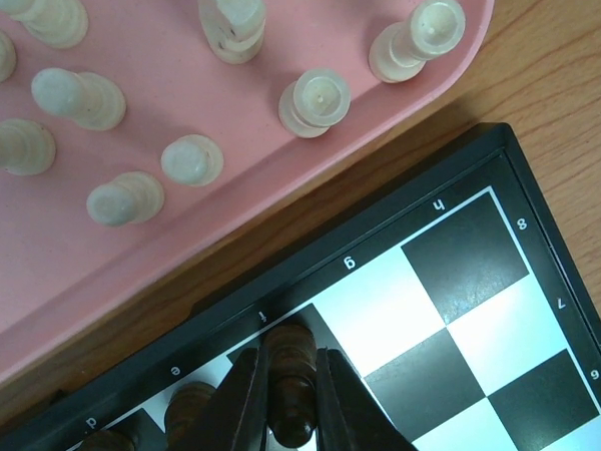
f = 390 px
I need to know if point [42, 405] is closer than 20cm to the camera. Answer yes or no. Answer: Yes
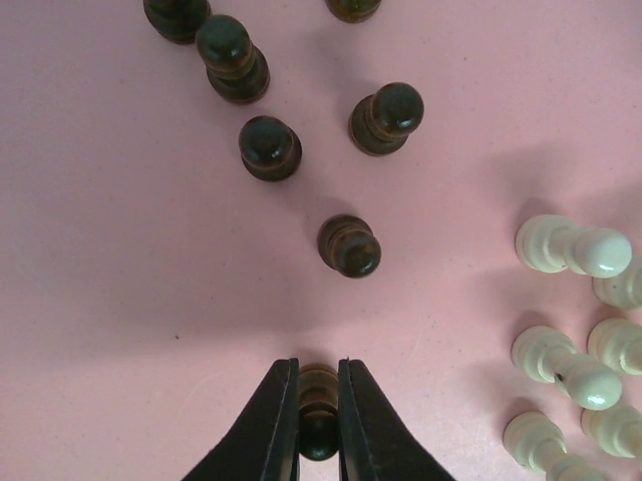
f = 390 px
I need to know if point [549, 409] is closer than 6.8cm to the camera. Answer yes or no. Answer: No
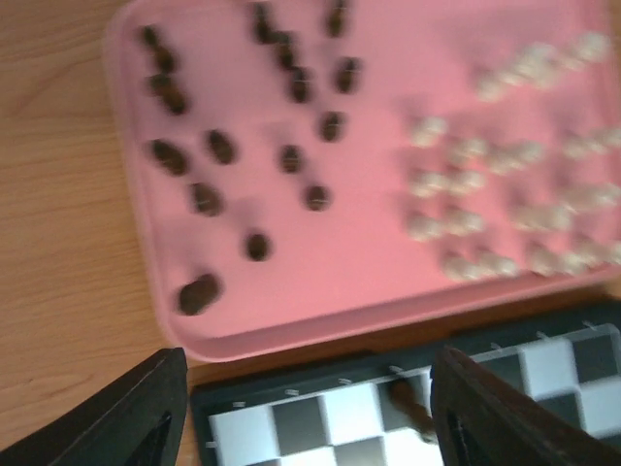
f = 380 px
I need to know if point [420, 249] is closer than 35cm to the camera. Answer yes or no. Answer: Yes
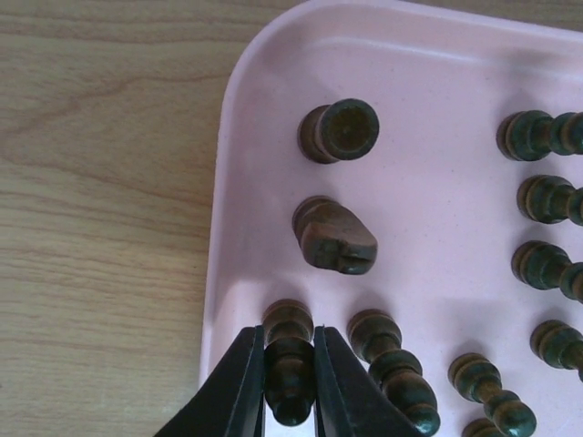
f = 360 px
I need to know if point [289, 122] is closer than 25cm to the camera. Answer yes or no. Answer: Yes
